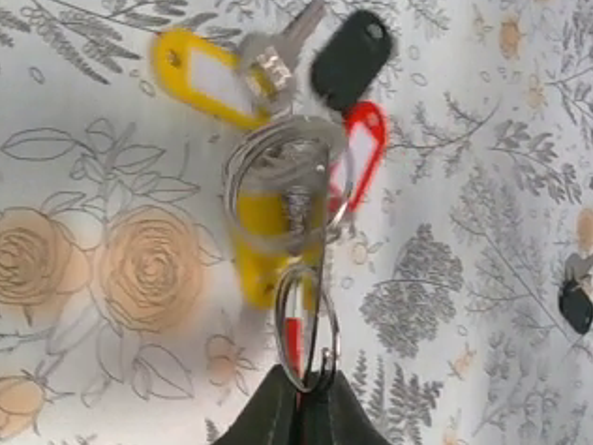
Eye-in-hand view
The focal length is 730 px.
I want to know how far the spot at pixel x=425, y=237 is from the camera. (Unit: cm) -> 32.7 centimeters
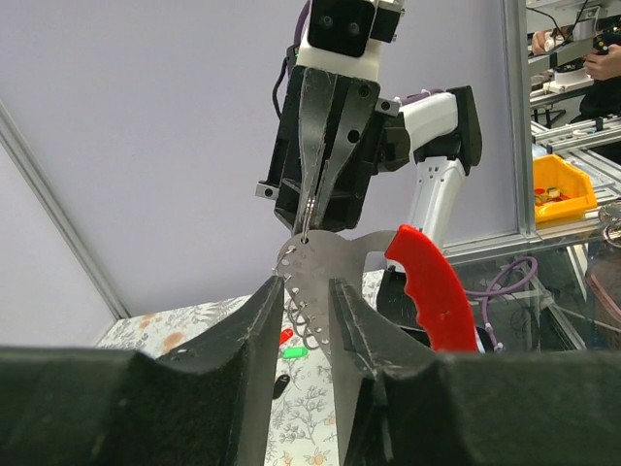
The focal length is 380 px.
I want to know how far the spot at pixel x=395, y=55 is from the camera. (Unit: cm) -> 67.5 centimeters
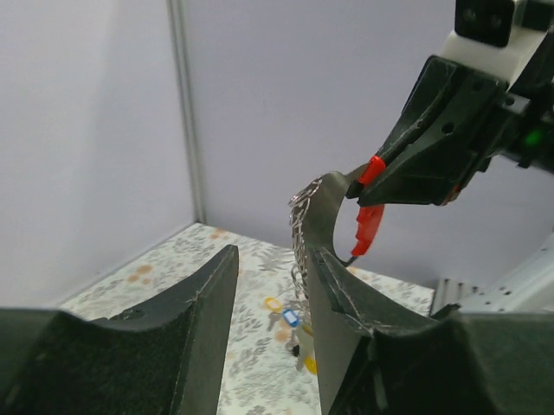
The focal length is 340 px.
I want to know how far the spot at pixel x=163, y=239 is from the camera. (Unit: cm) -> 99.6 centimeters
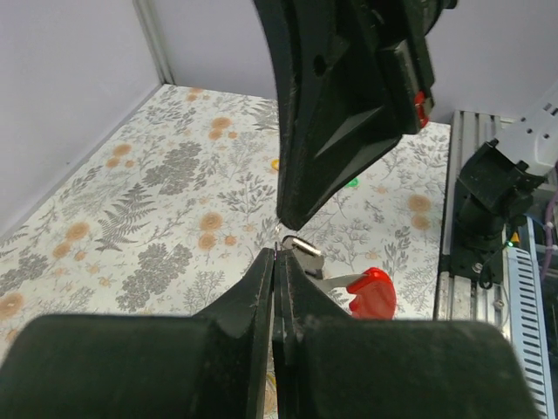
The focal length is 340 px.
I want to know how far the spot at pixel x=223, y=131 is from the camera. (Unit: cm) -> 74.3 centimeters
